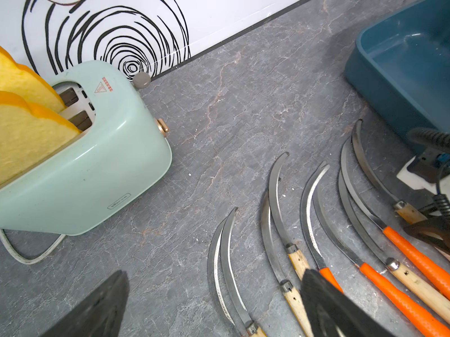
Question: I need to know whether the mint-green toaster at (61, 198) is less than 4.3in from the hand's fingertips.
Answer: no

